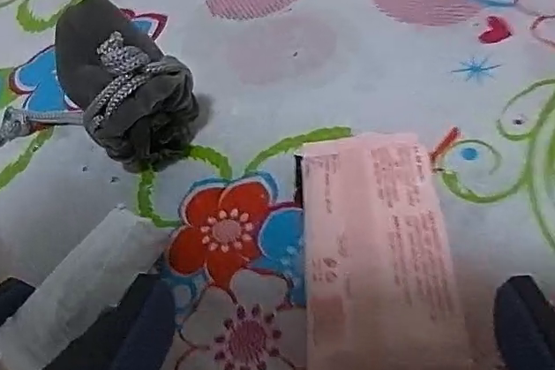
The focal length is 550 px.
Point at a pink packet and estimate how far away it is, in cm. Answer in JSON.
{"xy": [389, 340], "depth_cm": 12.2}
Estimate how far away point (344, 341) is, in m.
0.124
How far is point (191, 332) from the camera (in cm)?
14.0
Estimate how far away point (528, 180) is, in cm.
16.1
